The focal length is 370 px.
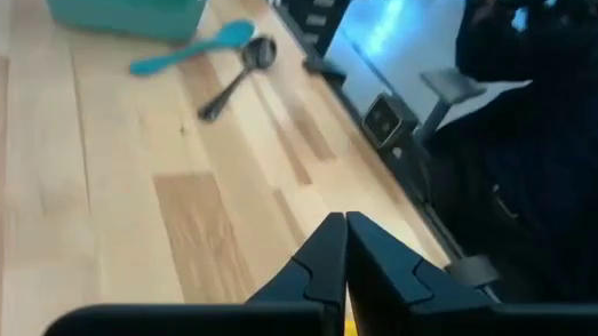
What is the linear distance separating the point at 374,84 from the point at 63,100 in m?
2.149

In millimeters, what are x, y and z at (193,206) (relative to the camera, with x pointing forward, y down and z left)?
(281, 29, 78)

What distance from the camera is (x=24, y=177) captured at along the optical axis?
0.250 m

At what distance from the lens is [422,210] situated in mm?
370

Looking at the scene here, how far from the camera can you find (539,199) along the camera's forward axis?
64.9 cm

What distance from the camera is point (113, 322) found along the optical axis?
36 millimetres

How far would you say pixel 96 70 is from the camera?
0.343 metres

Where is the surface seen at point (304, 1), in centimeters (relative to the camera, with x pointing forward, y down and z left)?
(72.2, -32.6, -1.2)

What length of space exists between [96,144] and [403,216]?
0.888 feet

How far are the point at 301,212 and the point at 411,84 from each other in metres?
2.360

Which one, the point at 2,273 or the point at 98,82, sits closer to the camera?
the point at 2,273

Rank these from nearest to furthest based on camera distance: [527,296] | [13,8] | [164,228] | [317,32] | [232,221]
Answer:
[164,228]
[232,221]
[13,8]
[527,296]
[317,32]

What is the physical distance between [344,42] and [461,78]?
6.089ft

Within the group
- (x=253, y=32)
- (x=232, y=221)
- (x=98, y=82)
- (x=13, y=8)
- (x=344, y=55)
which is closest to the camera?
(x=232, y=221)

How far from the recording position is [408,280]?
0.065m

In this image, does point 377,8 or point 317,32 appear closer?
point 317,32

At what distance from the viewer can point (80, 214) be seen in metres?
0.246

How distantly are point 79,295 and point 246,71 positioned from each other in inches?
11.33

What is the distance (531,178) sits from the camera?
0.661 m

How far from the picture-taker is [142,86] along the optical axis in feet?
1.149

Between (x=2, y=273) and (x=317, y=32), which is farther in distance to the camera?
(x=317, y=32)

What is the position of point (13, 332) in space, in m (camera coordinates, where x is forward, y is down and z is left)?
(0.193, 0.083, 0.144)

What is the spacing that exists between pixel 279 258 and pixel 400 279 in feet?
0.713
